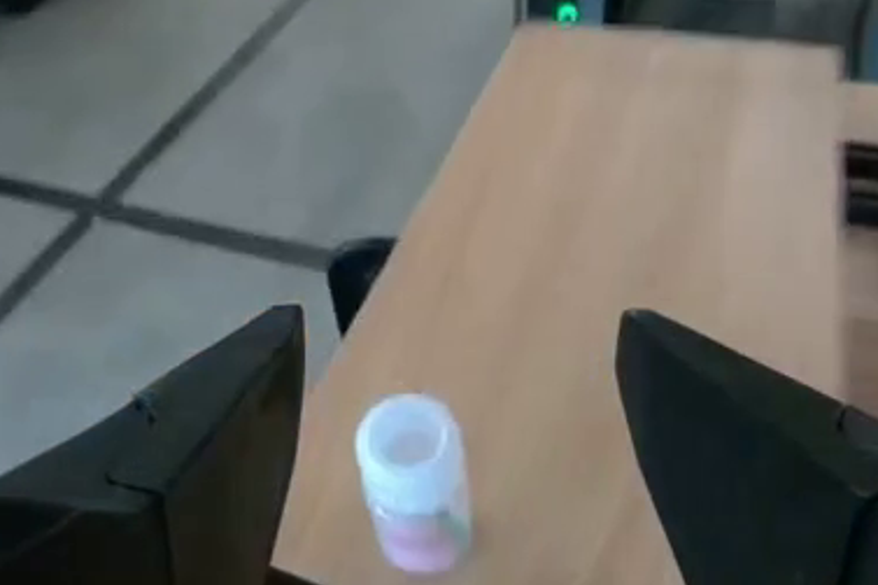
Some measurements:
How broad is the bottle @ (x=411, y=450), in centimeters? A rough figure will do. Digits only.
3
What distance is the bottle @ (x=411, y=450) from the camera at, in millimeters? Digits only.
236
